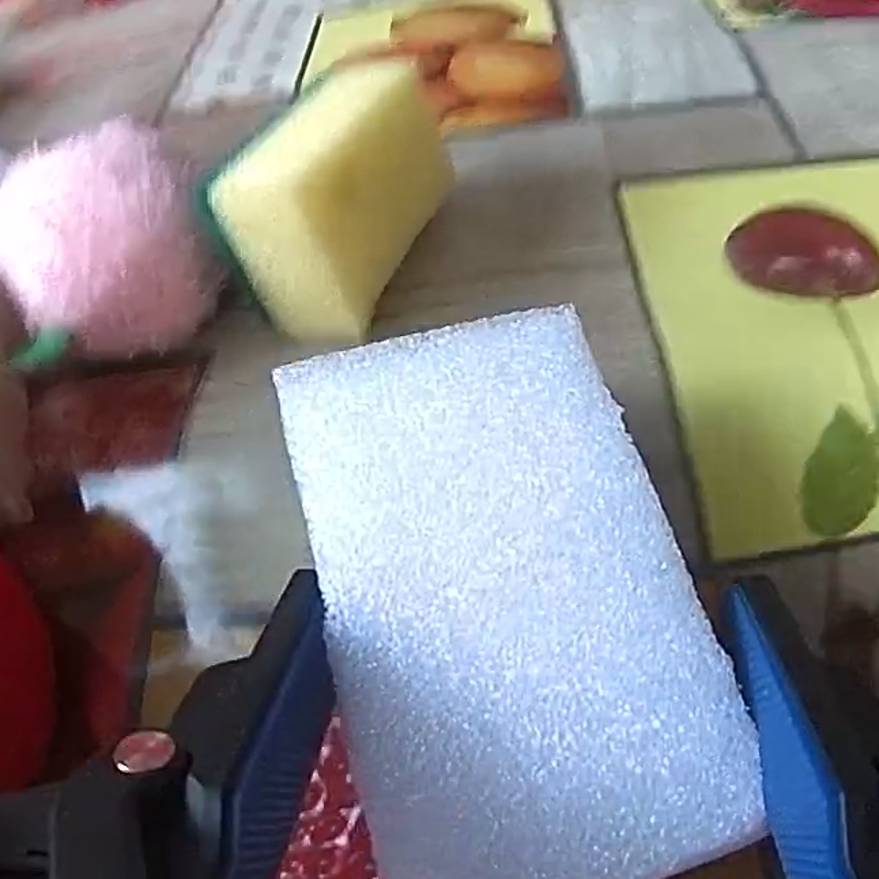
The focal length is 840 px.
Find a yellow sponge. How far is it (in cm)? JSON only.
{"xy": [334, 191], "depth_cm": 17.1}
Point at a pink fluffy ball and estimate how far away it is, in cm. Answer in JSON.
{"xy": [91, 234], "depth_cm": 16.9}
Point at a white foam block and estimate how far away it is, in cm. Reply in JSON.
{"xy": [538, 695], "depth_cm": 9.5}
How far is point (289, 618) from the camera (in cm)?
9.6
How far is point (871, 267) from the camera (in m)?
0.189
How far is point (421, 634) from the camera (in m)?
0.100
